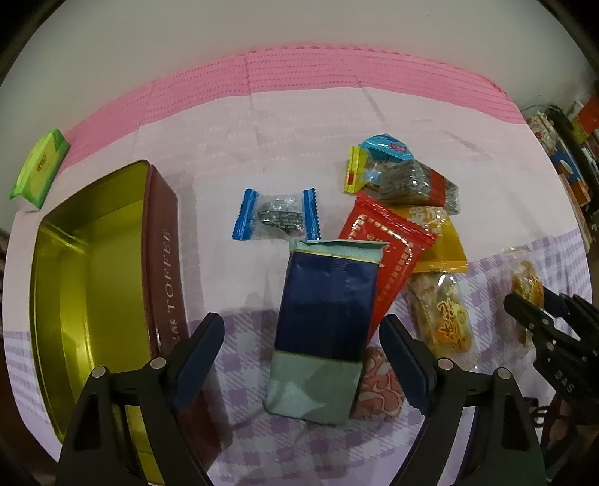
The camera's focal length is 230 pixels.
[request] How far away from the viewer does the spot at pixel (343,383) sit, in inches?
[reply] 4.7 inches
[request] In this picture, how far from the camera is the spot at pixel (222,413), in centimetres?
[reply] 12.7 centimetres
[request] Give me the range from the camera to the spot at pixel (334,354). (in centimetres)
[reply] 12.1 centimetres
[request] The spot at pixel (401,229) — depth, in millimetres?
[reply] 140 millimetres
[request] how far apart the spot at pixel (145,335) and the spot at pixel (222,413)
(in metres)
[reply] 0.083 metres
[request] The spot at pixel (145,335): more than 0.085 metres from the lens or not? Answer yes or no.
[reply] yes
